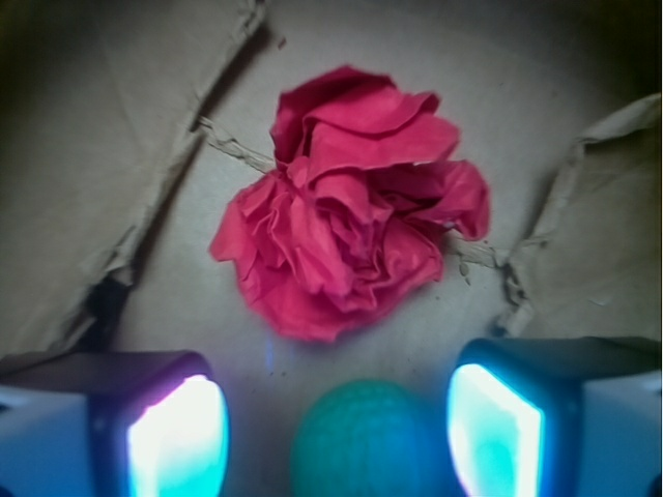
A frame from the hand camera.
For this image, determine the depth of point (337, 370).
0.097 metres
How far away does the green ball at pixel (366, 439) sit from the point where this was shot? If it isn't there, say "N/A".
0.067 metres
